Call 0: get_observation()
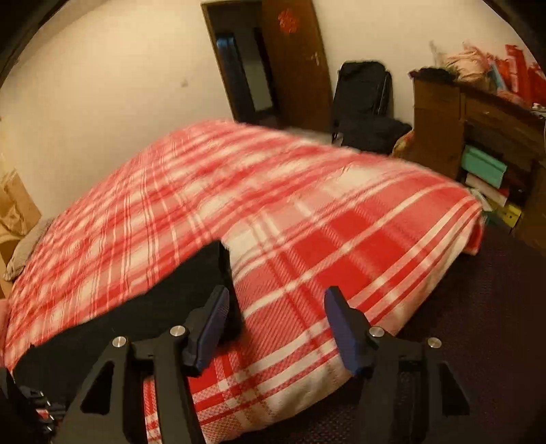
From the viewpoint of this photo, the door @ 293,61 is 6 feet away.
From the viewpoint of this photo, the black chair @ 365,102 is 5 feet away.
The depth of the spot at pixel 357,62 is 5 feet.
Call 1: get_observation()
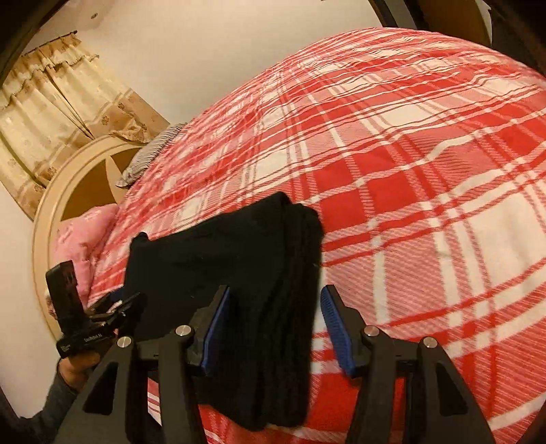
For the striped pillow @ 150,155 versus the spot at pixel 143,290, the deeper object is the striped pillow @ 150,155.
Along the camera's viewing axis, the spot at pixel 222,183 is 1 foot out.
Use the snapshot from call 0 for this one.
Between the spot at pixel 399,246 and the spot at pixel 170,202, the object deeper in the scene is the spot at pixel 170,202.
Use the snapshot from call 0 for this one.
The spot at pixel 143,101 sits 5 feet from the camera.
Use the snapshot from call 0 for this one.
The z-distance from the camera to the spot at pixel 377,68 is 4 feet.
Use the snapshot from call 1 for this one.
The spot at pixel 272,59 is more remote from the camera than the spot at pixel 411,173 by 5 feet.
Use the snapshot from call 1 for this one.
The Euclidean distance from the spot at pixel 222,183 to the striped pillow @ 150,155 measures 4 feet.
